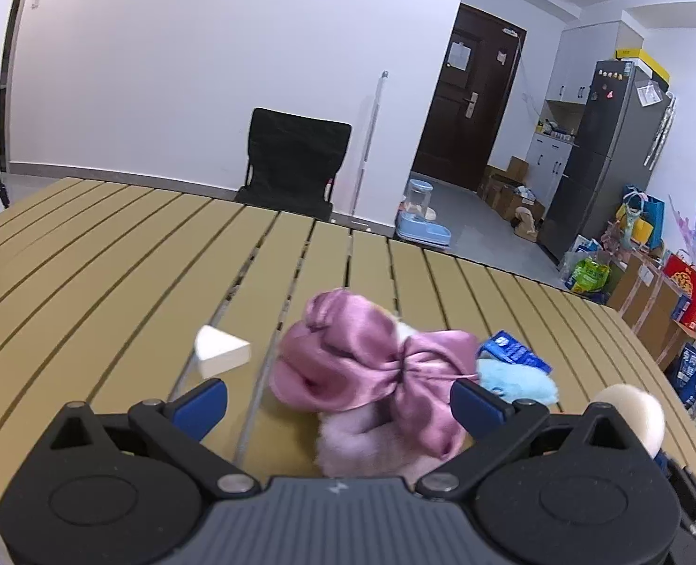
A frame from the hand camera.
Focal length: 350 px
Which is closer to the camera if you compare the white wedge @ <222, 351> and the spot at <441, 243>? white wedge @ <222, 351>
How much farther away does the spot at <396, 152> sit than the black chair @ <295, 161>? Answer in centimetres. Roughly is fine. Just the number. 42
Answer this for the image: the blue packet @ <512, 351> closer to the camera than the spot at <213, 405>? True or false? False
Estimate depth: the spot at <448, 158>. Answer in centimetres. Roughly is fine. Just the number. 369
Report the depth value at the spot at <288, 372>. Answer in centimetres. Roughly is fine. Just the number. 19
Please determine how far apart the blue packet @ <512, 351> and the white wedge @ <222, 351> are. Answer in centimetres. Roughly is fine. Just the number. 27
